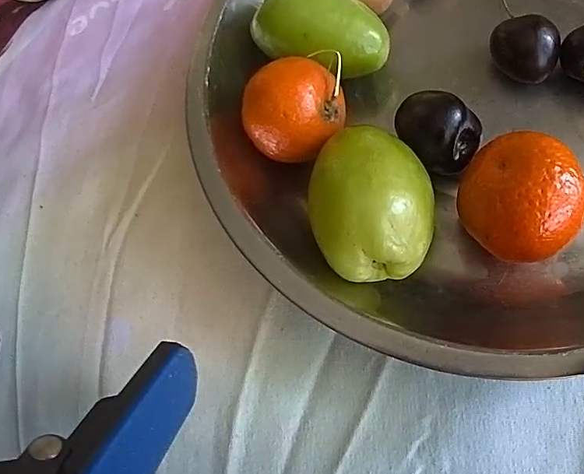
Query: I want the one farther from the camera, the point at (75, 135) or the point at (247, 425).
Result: point at (75, 135)
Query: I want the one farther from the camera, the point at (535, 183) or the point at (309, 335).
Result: point at (309, 335)
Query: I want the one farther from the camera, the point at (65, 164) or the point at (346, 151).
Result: point at (65, 164)
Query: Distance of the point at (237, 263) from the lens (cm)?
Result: 16.9
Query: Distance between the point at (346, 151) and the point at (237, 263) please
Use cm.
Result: 5.8
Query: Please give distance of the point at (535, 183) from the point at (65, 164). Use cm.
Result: 20.3
